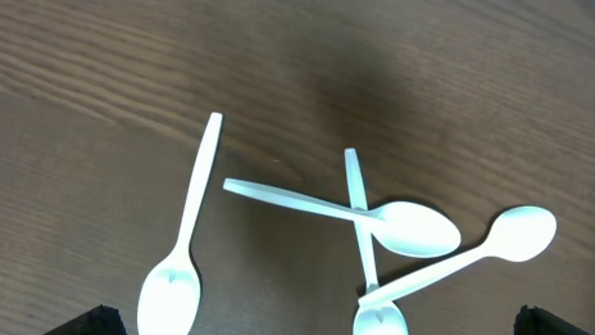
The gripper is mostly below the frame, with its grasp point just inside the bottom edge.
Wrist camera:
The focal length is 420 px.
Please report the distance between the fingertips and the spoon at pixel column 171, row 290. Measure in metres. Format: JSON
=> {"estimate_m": 0.196}
